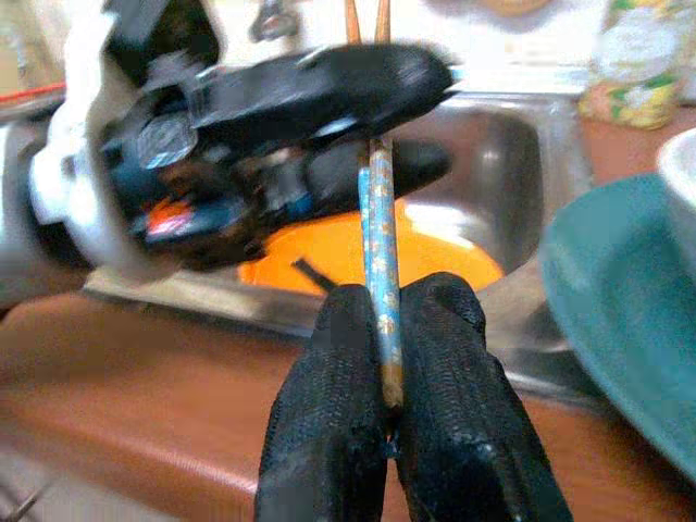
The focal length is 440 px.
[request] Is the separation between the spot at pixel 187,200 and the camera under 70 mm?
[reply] nope
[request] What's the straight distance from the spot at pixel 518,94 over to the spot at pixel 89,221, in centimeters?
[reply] That's roughly 50.7 cm.
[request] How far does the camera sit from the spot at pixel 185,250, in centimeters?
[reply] 14.5 cm from the camera.
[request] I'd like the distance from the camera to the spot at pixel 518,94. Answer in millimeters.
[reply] It's 513 mm away.
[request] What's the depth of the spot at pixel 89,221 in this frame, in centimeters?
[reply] 13.0 cm, roughly.
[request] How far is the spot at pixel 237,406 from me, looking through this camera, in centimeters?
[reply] Roughly 16.6 cm from the viewpoint.
